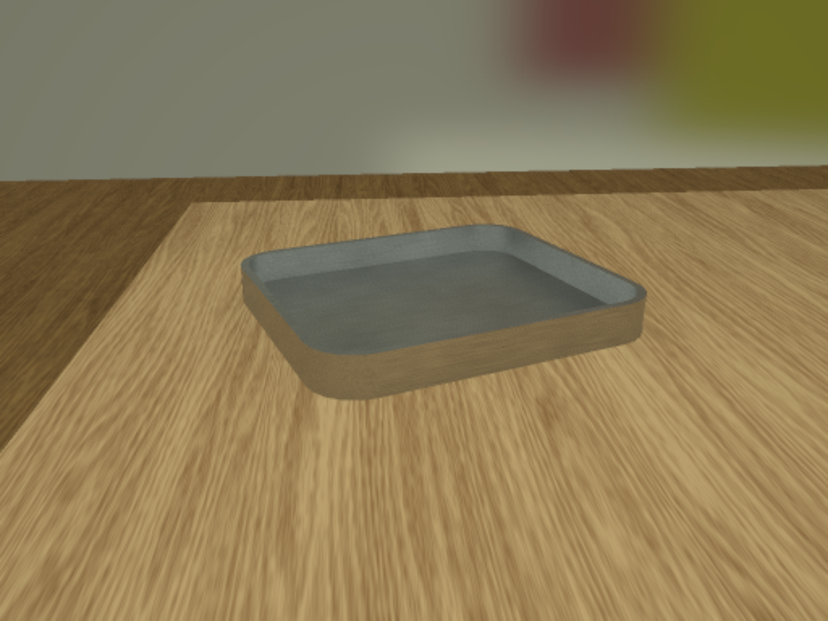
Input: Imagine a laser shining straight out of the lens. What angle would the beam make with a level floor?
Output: Approximately 22 deg
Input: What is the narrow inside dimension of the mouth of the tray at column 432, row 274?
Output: Approximately 0.151 m
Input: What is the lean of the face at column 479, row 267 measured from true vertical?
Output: Approximately 90 deg
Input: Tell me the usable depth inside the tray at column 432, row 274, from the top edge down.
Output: Approximately 0.017 m
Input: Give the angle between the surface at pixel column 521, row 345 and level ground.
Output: Approximately 90 deg
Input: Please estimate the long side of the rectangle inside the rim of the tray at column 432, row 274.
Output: Approximately 0.171 m
